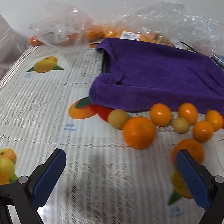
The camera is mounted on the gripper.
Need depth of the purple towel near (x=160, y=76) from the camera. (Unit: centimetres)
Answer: 28.4 centimetres from the camera.
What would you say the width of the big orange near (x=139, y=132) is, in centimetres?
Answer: I'd put it at 4.1 centimetres.
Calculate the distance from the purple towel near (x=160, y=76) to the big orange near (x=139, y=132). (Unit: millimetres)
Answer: I'd say 175 millimetres.
